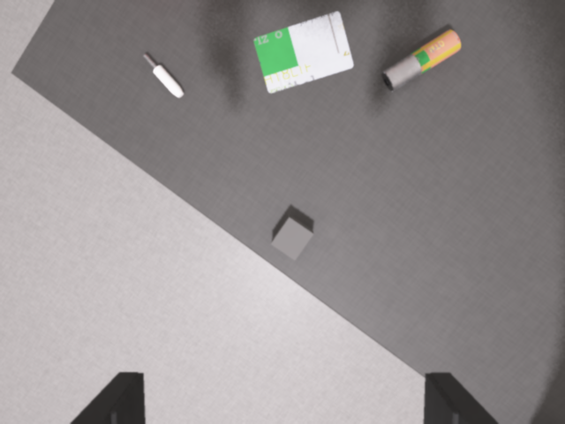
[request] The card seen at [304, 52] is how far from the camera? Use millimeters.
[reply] 371 mm
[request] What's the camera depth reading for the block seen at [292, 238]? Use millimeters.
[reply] 375 mm
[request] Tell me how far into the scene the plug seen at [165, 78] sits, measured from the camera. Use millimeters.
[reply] 371 mm
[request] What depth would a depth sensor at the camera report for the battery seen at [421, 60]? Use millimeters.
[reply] 349 mm
